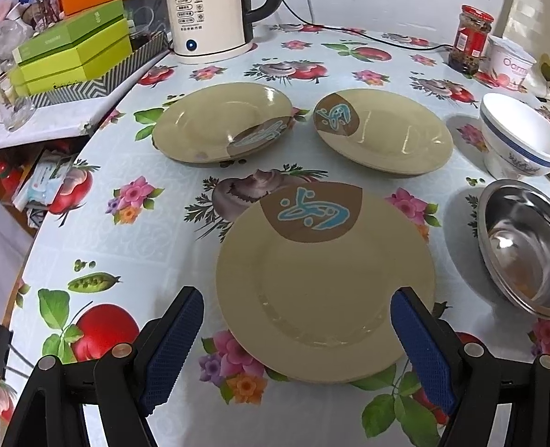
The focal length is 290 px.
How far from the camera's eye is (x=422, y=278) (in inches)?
6.95

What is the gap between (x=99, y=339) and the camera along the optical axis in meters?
0.173

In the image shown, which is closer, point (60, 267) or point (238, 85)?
point (60, 267)

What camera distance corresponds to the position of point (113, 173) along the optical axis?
270 mm

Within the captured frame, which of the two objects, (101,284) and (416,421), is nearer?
(416,421)

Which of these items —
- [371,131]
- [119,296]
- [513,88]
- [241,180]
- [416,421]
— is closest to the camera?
[416,421]

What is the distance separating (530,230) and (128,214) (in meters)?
0.373

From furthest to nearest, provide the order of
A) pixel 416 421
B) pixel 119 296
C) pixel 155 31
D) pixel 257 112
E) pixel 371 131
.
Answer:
pixel 155 31 > pixel 257 112 > pixel 371 131 > pixel 119 296 > pixel 416 421

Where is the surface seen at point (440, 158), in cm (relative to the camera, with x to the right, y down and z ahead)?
(15.7, -6.2, 23.8)

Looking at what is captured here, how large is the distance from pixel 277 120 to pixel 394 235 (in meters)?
0.159

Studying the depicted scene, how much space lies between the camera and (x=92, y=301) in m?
0.190

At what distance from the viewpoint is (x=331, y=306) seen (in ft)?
0.592

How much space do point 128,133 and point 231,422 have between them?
321 millimetres

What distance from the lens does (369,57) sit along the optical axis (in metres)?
0.422

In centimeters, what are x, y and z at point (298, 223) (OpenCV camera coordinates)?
(1.7, 0.0, 21.6)

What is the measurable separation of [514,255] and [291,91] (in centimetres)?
31.4

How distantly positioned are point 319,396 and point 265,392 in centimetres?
3.3

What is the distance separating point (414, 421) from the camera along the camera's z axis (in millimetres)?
132

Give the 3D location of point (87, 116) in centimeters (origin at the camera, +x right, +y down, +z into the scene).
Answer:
(-29.7, -16.3, 36.0)

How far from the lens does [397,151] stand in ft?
0.852

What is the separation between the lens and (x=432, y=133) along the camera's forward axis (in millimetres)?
266

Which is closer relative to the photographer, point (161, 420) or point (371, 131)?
point (161, 420)

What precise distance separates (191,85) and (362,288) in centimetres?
35.2
